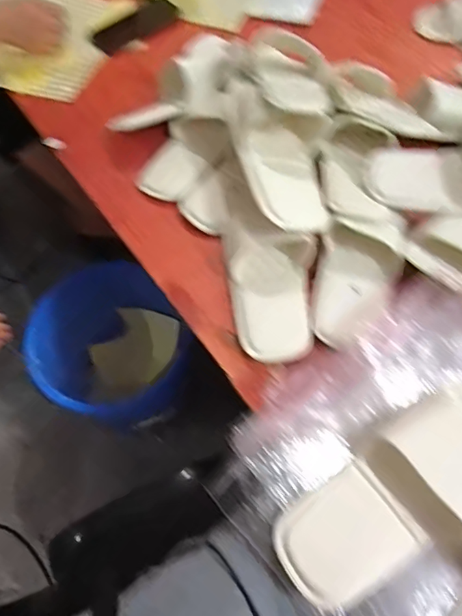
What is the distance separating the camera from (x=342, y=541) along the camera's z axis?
432mm

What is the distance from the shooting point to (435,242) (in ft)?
1.829

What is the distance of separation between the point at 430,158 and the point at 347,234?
13.9 centimetres

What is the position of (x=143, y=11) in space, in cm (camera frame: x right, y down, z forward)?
(-15.9, -53.8, 87.6)

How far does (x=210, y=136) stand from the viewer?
2.245 feet

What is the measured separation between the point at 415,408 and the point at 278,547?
191 mm

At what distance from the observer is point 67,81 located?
79.9 cm

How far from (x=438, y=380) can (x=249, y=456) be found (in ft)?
0.678

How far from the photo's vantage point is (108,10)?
0.870m

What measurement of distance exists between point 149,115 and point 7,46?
31.8 cm

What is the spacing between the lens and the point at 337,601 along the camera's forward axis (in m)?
0.402

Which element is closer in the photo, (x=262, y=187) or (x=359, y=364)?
(x=359, y=364)

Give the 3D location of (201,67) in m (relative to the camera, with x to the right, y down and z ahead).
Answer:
(-0.042, -0.343, 0.686)

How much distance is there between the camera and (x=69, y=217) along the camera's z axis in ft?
4.586

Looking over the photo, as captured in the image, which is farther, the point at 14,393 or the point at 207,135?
the point at 14,393

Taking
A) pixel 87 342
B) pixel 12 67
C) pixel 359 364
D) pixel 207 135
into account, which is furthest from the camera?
pixel 87 342

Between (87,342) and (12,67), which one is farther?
(87,342)

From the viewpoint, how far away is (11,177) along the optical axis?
1.413 meters

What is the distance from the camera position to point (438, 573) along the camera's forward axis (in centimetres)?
42.2

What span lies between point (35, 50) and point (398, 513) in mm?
877

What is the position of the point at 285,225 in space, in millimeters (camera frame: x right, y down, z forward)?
(61, -92, 541)

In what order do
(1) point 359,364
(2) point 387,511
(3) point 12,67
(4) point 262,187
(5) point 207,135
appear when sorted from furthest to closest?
(3) point 12,67, (5) point 207,135, (4) point 262,187, (1) point 359,364, (2) point 387,511

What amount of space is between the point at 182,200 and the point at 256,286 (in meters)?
0.173
